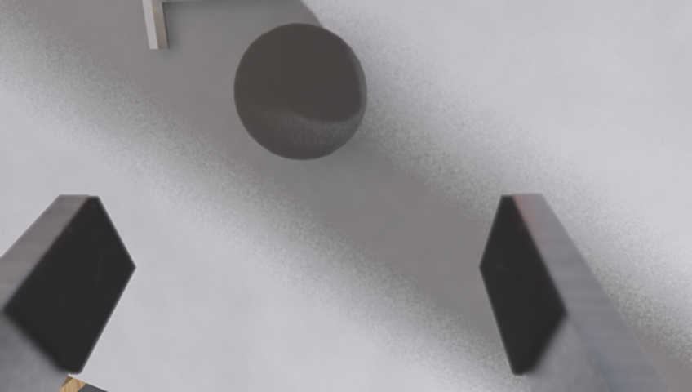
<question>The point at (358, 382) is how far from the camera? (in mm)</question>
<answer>Approx. 190 mm</answer>
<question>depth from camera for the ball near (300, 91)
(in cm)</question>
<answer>Approx. 11.0 cm</answer>
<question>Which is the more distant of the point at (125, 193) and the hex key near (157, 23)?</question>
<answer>The point at (125, 193)</answer>
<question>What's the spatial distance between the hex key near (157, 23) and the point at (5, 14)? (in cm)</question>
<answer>Approx. 8.4 cm</answer>
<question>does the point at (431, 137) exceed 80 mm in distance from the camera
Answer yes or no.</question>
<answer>Yes</answer>
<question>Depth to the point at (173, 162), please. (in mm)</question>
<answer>Approx. 179 mm</answer>
